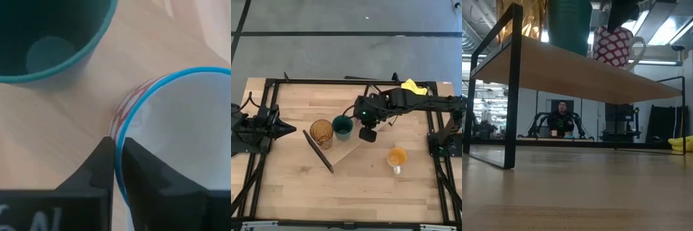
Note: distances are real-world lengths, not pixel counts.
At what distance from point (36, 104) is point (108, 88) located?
2.75 inches

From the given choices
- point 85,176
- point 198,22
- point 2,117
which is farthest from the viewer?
point 198,22

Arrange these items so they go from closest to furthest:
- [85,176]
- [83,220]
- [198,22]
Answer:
[83,220]
[85,176]
[198,22]

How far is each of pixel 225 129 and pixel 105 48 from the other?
0.409 ft

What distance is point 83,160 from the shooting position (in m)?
0.19

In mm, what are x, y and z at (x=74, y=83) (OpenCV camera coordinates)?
(-39, -30, 193)

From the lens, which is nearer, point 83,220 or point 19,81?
point 83,220

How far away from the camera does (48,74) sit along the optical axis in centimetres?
7.4

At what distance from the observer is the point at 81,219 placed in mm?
34

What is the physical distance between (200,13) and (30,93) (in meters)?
0.30

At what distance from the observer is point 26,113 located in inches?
7.36

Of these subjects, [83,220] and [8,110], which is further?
[8,110]

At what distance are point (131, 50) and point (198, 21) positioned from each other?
202 millimetres

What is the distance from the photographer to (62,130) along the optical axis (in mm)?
191

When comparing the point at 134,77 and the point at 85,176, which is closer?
the point at 85,176

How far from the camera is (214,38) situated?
1.126ft

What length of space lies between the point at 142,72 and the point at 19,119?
126 millimetres

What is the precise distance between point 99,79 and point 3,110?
95 mm

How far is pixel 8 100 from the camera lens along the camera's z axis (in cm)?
18.5

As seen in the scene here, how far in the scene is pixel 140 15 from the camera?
0.20 m

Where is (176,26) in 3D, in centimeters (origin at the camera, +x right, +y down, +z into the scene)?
(6.0, -8.8, 20.5)

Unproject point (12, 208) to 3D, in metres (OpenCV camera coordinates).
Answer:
(-0.017, 0.015, 0.033)

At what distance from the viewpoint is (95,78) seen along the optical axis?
0.20m
